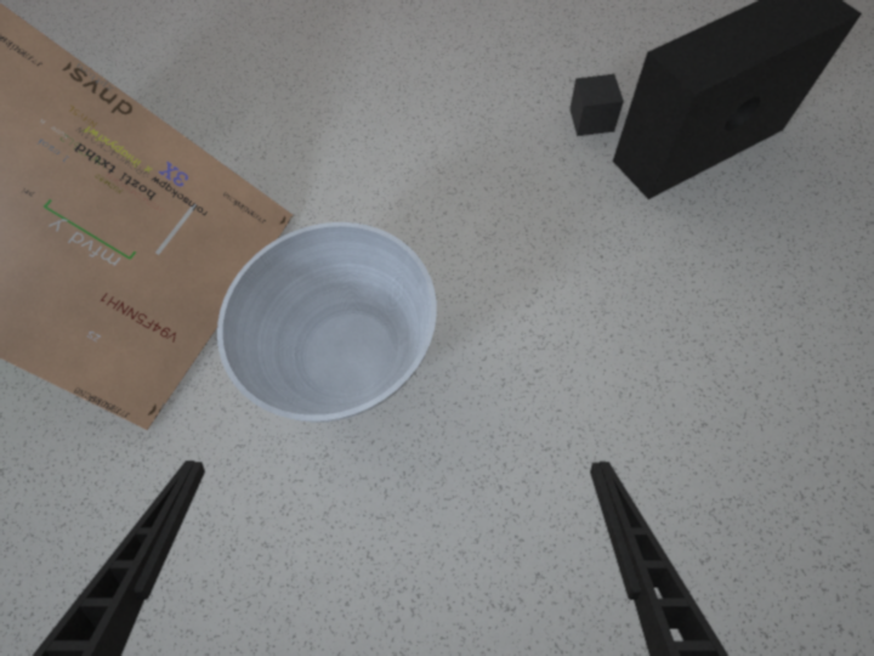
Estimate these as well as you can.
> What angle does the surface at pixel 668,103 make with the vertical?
0 deg.
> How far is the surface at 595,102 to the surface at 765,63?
4.3 in.
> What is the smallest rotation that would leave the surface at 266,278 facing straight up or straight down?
69 deg.
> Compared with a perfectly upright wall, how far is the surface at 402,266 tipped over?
21 deg.
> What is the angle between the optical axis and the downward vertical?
26 deg.
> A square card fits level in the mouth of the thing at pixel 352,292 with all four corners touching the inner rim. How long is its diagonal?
4.6 in.
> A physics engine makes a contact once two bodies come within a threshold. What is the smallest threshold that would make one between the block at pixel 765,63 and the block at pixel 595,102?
0.9 in.
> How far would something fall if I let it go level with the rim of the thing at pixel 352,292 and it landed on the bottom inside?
2.2 in.
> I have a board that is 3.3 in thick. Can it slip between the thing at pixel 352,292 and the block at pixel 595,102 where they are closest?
Yes.
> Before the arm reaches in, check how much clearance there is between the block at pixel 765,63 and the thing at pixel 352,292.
7.0 in.
